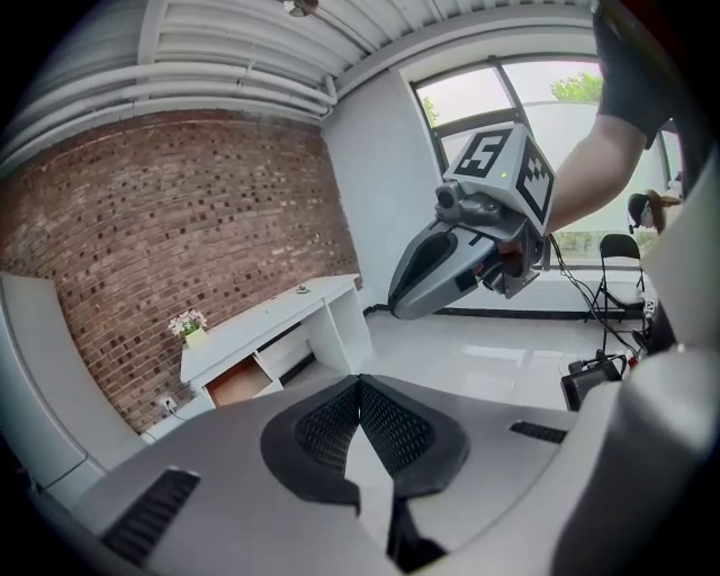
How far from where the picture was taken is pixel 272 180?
4.309 feet

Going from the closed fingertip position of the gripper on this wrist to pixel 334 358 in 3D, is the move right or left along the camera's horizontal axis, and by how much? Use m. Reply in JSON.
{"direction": "left", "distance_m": 0.223}

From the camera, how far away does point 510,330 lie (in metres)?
1.236

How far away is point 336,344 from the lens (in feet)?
4.105

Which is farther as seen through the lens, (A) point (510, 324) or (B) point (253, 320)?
(A) point (510, 324)

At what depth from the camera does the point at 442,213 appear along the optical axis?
0.544ft

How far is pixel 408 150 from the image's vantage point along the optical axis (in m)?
1.366

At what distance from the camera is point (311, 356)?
1584mm

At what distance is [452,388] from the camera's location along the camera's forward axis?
3.157 ft

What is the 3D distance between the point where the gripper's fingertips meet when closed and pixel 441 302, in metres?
0.081

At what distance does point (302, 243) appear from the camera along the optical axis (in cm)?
159.5

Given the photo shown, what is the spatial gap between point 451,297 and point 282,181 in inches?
71.86

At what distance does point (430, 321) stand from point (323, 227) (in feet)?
5.132

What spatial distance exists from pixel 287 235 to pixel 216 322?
0.947m

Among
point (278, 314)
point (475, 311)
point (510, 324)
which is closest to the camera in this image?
point (278, 314)

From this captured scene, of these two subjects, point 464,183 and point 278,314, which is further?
point 278,314

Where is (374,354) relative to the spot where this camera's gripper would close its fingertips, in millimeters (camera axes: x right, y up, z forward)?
(118, -551, 1401)

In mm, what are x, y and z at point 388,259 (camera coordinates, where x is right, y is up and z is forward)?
(336, 361, 1987)

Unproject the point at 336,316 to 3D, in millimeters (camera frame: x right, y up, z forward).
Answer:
(-211, -244, 1510)

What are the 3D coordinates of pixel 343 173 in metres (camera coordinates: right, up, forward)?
(-0.202, 1.406, 1.828)

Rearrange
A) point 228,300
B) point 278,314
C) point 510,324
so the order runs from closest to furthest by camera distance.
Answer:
point 278,314
point 228,300
point 510,324

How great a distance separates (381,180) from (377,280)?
3.913ft

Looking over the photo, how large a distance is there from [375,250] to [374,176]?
854mm

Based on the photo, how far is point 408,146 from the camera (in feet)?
4.430

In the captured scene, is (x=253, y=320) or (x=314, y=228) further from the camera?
(x=314, y=228)

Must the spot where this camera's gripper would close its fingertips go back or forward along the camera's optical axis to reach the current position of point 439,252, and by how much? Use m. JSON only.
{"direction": "forward", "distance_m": 0.063}

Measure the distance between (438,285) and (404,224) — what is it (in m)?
1.775
